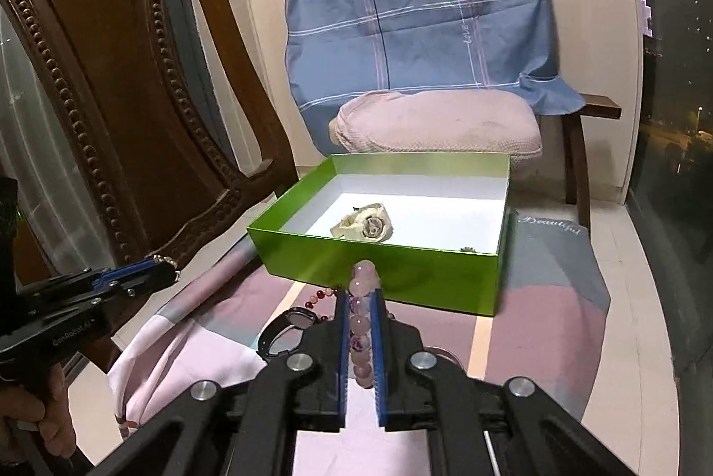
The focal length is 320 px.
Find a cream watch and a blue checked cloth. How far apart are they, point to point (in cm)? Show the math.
Cream watch: pixel (365, 225), depth ~ 38.2 cm
Blue checked cloth: pixel (418, 8), depth ~ 87.6 cm
Offset across the image ~ 73.4 cm
Depth offset = 87.6 - 38.2 = 49.4 cm
Straight-line distance = sqrt(offset across the image**2 + depth offset**2) = sqrt(73.4**2 + 49.4**2) = 88.5 cm
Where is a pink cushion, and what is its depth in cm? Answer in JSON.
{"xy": [439, 126], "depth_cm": 49.6}
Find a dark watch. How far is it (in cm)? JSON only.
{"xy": [281, 326], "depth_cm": 30.2}
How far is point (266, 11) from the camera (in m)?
1.134
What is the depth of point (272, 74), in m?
1.318
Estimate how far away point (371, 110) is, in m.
0.641
